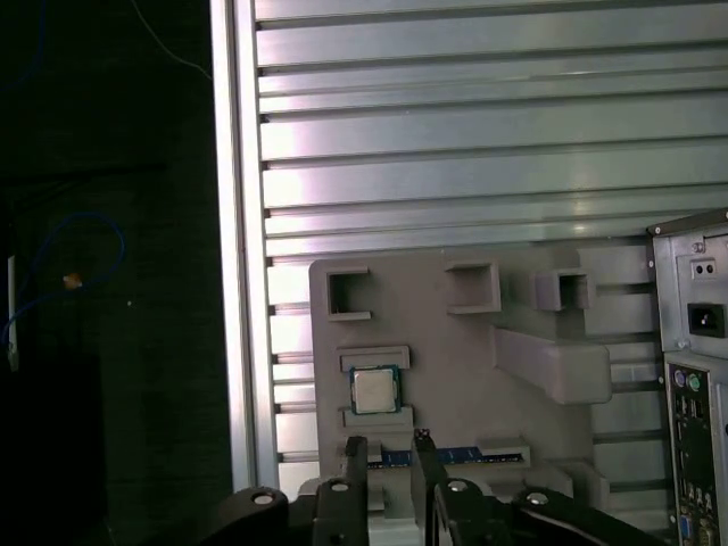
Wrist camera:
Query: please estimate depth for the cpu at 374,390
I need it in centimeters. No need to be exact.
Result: 34 centimeters
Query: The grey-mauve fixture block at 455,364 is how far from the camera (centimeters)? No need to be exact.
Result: 36 centimeters
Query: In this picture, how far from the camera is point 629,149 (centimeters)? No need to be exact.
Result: 37 centimeters
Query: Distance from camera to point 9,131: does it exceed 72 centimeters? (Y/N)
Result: Y
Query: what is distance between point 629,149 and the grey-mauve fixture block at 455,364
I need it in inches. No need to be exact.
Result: 9 inches
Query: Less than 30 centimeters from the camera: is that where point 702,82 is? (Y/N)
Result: N
